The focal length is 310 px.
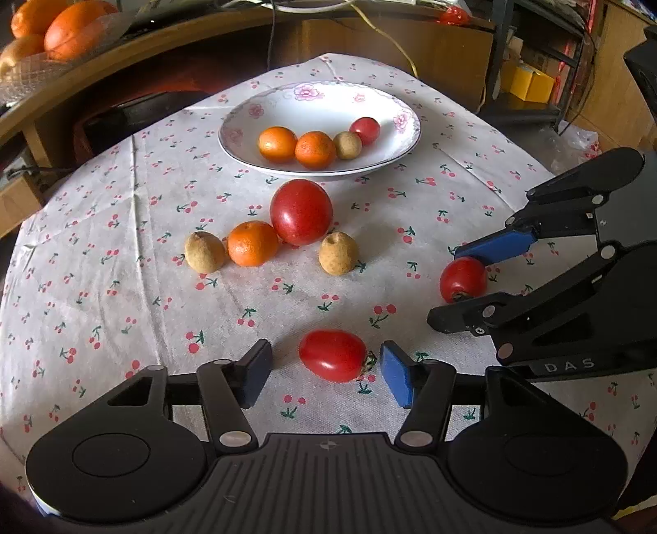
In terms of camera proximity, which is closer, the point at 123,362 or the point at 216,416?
the point at 216,416

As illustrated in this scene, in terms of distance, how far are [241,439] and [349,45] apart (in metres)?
0.501

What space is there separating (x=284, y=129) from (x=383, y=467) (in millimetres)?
246

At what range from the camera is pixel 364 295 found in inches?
7.36

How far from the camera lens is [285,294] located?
0.188 metres

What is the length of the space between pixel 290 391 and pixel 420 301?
94 mm

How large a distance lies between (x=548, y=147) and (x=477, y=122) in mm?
648

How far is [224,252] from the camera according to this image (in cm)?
19.0

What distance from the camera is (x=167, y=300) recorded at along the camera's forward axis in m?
0.184

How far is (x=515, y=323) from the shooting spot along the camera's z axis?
0.371ft

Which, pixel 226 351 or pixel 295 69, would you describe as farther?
pixel 295 69

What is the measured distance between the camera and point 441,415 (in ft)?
0.227

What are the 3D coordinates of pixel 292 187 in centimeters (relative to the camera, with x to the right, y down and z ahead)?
(-2.2, -5.6, 18.5)

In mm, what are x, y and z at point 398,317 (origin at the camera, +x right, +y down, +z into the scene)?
(42, 24, 178)

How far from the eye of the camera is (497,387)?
0.077 meters

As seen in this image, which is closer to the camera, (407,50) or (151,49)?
(151,49)

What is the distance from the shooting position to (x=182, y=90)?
333mm

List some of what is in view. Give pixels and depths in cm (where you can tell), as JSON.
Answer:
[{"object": "tan fruit", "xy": [204, 258], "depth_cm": 17.9}, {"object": "white plate", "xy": [394, 113], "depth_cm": 27.2}, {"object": "glass bowl", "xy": [25, 78]}, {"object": "large red tomato", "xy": [301, 212], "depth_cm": 18.1}, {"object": "small oblong tomato", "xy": [333, 355], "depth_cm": 13.7}, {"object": "cherry-print tablecloth", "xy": [123, 288], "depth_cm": 18.9}]
